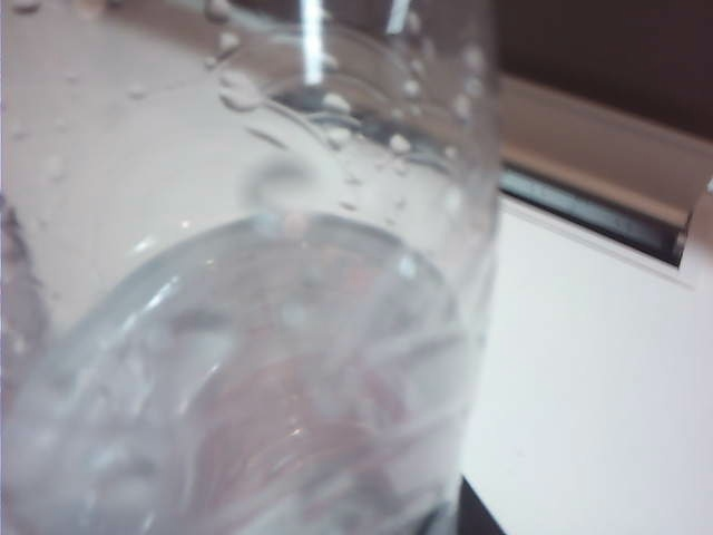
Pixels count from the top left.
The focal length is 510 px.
Tell me the distance between the point at 518,327 and the point at 500,499. Use m.
approx. 0.104 m
Which one is deeper in the image, the point at 520,250 or the point at 518,327?
the point at 520,250
Has the point at 624,397 got more than 0.1 m of space between it and the camera? Write 1 for yes and 0 for no.
1
